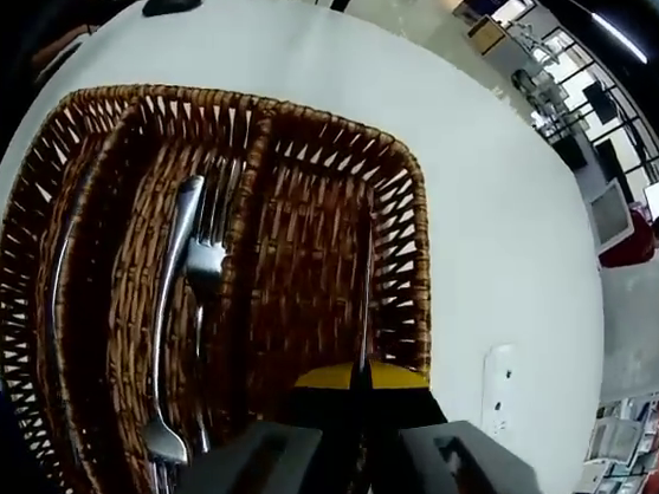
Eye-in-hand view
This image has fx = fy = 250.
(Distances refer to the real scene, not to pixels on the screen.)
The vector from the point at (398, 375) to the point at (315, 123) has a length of 0.123 m.
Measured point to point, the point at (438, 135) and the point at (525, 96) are 5.839 m apart.
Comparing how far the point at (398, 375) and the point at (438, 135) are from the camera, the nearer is the point at (398, 375).
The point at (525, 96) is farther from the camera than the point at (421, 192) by 3.142 m.
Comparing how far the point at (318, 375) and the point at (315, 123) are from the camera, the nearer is the point at (318, 375).
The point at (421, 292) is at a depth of 0.107 m.
